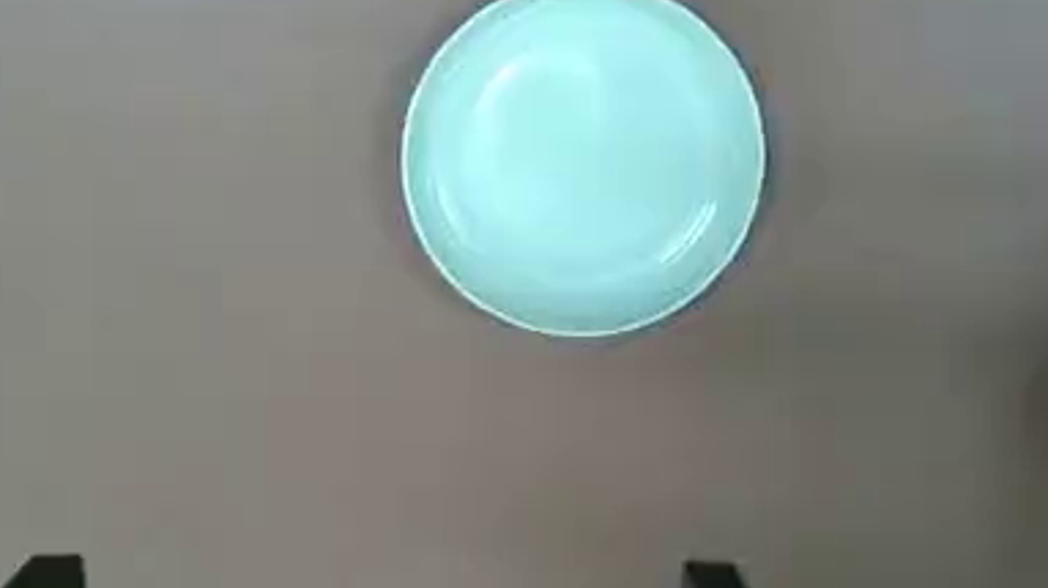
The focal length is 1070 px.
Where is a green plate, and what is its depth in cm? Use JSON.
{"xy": [584, 154], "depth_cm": 60.8}
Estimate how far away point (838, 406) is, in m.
0.628
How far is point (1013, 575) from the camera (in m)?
0.637
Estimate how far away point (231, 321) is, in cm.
64.8
